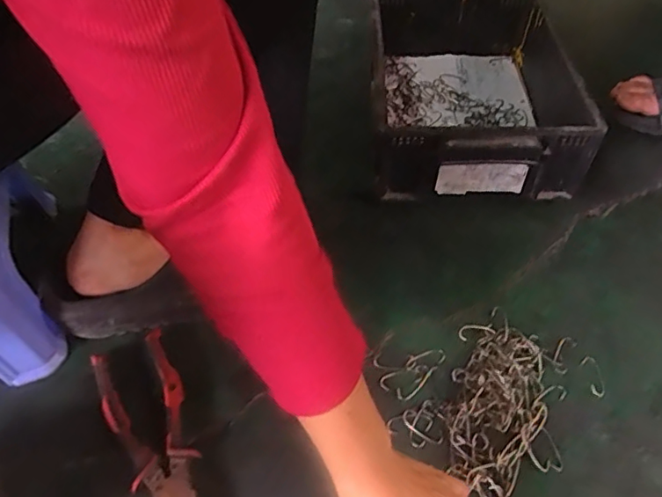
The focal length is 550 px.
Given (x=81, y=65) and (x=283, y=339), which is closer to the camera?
(x=81, y=65)

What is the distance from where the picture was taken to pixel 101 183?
0.467 meters

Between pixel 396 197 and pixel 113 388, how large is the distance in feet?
1.144

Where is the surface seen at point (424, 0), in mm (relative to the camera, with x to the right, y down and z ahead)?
(134, -356, 747)

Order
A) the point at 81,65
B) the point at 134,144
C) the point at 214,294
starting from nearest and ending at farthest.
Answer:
the point at 81,65 < the point at 134,144 < the point at 214,294

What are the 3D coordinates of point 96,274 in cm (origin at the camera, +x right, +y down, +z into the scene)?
(-20.7, 2.1, 51.2)

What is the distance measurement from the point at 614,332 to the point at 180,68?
0.523m

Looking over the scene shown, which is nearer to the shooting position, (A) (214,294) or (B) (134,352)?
(A) (214,294)

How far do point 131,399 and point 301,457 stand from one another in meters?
0.157

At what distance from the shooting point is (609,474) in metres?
0.474

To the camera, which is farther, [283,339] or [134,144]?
[283,339]

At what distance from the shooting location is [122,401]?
50.4 cm

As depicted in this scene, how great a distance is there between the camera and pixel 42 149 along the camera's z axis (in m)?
0.711

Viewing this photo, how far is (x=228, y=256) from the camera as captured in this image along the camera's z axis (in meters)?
0.295

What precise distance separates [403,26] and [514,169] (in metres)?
0.319

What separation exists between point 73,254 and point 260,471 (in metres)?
0.250

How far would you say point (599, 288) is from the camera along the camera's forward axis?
59.2cm

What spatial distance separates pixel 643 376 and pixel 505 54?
1.663 feet

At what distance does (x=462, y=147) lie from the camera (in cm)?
56.0

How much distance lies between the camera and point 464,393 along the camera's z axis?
1.664 feet

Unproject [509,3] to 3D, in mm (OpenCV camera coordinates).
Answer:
(256, -352, 736)

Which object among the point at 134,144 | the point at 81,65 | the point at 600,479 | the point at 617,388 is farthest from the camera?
the point at 617,388

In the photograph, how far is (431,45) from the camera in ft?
2.601
